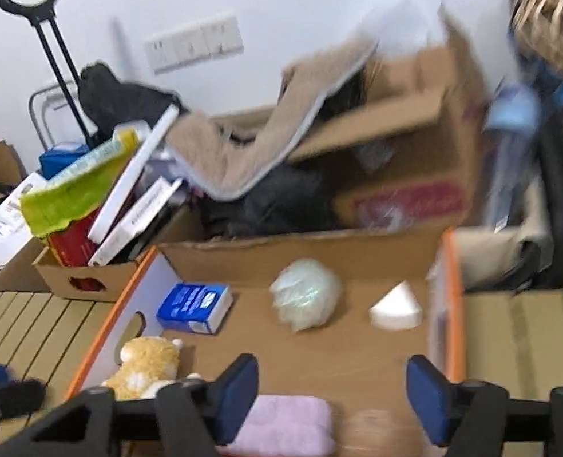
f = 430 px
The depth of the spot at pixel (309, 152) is 49.4 centimetres.
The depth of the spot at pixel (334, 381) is 34.6 centimetres.
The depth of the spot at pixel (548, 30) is 53.2 centimetres.
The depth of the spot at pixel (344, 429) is 30.7 centimetres.
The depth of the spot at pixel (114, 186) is 52.3 centimetres.
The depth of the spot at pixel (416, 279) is 40.5 centimetres.
